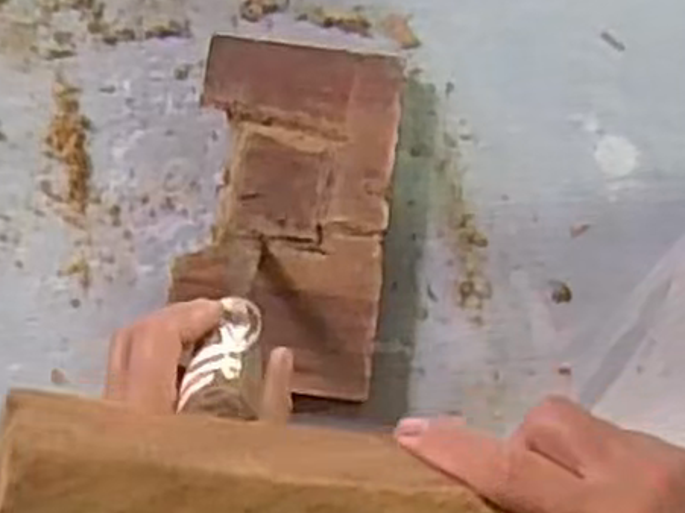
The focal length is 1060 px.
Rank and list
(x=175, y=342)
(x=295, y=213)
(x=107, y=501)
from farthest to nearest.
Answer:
(x=295, y=213) → (x=175, y=342) → (x=107, y=501)

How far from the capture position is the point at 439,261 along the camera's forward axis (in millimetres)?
658

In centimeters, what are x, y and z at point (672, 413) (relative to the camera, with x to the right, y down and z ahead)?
(19.6, 9.3, 64.7)

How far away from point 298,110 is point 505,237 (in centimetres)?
15.0

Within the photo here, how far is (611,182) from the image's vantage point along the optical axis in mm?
673

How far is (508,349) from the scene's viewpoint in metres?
0.652

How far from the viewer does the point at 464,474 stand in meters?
0.364

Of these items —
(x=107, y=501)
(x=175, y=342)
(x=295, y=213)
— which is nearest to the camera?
(x=107, y=501)

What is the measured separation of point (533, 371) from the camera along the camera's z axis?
64.9cm

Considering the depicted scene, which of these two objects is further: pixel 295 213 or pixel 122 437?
pixel 295 213

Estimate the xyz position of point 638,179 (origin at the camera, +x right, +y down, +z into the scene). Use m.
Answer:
(0.185, -0.048, 0.673)

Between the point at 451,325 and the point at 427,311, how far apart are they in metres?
0.017

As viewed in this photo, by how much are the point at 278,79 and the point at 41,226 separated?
17.2cm

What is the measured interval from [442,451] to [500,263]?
30.3 cm

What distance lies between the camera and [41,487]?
30.6 cm

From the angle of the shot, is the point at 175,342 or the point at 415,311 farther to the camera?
the point at 415,311

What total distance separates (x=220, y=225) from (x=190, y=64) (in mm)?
111

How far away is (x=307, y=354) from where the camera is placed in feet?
2.021

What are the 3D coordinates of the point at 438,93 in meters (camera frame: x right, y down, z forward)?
(0.061, -0.104, 0.679)

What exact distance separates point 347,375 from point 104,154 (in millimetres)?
205

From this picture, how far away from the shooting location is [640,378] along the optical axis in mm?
650

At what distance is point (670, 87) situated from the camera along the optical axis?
684mm

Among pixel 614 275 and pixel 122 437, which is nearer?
pixel 122 437
